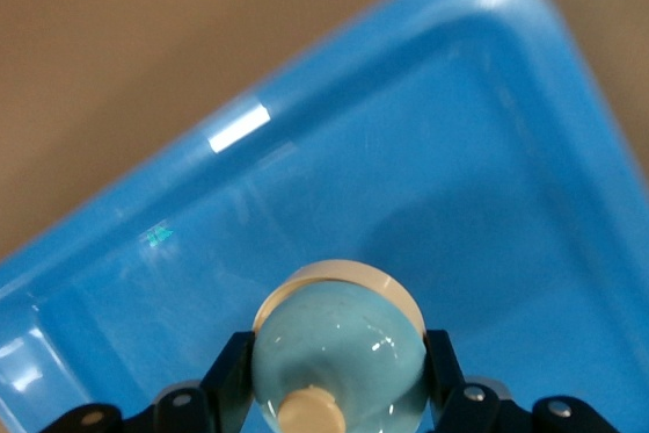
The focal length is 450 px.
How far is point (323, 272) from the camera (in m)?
0.148
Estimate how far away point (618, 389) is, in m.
0.200
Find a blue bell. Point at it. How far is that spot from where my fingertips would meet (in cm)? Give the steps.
Where the fingertips would meet: pixel (339, 349), depth ≈ 16.4 cm
Blue bell: pixel (335, 358), depth ≈ 12.4 cm
Forward = object depth - fingertip depth = 12.4 - 16.4 = -4.0 cm
Right of the fingertips ≈ 0.2 cm
Down from the fingertips ≈ -1.2 cm
Distance = √(forward² + right² + down²) = √((-4.0)² + 0.2² + (-1.2)²) = 4.2 cm
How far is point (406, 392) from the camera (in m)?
0.127
